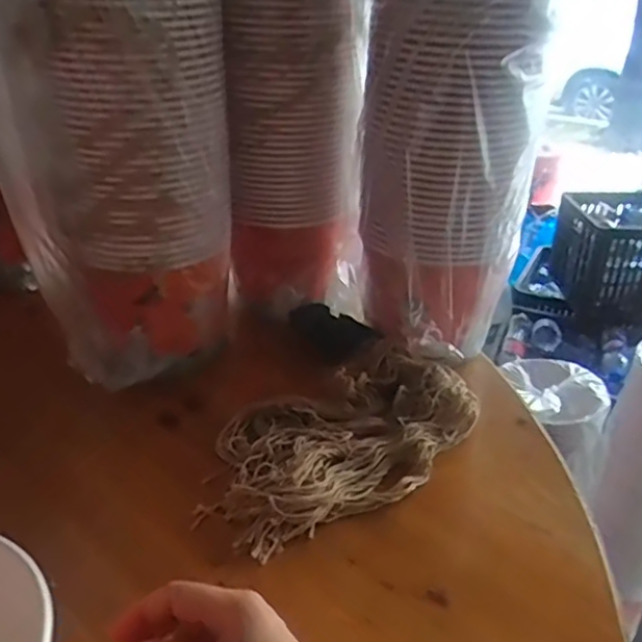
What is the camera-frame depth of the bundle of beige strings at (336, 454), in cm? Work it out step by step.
Opposite edges: (195, 520), (472, 392)
Physical size across the line of sight ≈ 27.5 cm
Apparent size = sqrt((472 - 195)^2 + (520 - 392)^2) = 305 px
Focal length ≈ 650 px
Depth = focal length * physical size / apparent size = 650 * 27.5 / 305 = 58.6 cm
